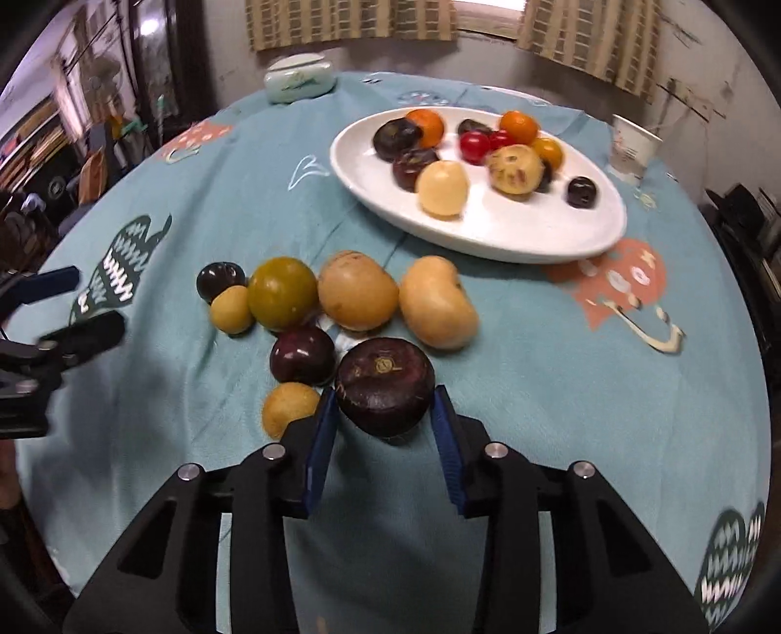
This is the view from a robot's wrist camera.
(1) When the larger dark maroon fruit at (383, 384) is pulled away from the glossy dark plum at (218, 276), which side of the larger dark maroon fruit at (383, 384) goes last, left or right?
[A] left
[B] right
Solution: A
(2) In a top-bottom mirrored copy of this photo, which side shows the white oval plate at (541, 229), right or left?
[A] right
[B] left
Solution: A
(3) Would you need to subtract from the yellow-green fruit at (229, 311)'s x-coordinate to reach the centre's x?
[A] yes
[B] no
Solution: B
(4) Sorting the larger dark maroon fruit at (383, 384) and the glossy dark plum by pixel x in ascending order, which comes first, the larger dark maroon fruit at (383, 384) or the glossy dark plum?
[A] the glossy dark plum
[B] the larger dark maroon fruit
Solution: A
